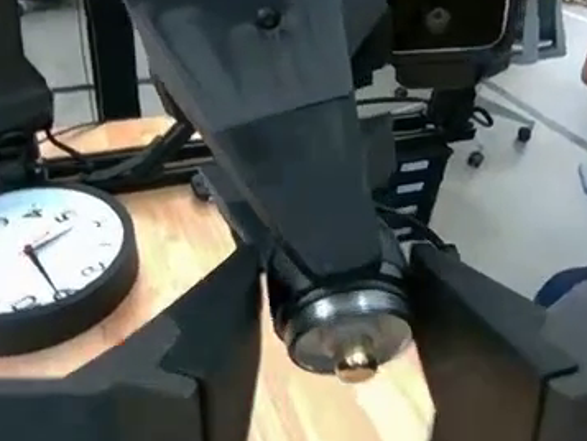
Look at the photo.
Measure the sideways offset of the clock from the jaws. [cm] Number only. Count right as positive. -25.1
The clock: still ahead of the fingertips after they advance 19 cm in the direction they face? yes
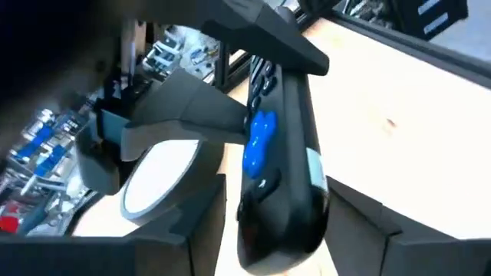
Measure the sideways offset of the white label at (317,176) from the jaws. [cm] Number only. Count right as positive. +1.1
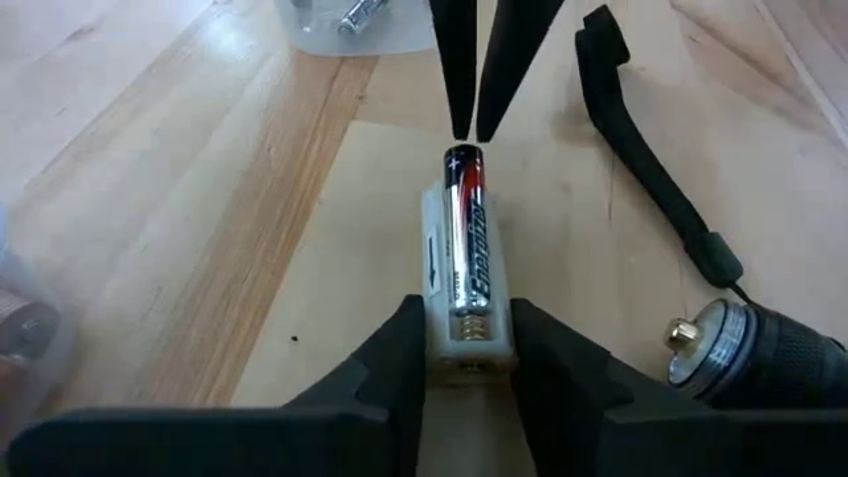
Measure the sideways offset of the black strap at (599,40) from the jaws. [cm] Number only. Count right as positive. +5.3
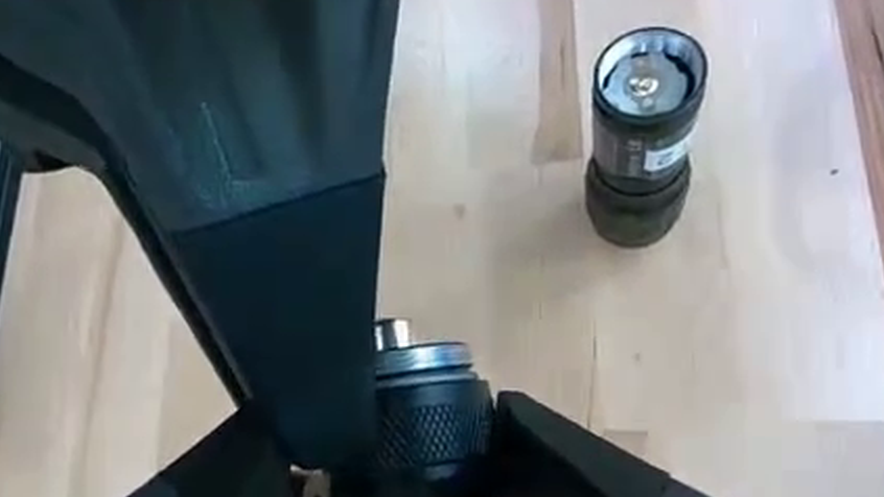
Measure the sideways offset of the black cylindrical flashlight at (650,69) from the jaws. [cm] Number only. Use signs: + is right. +7.2
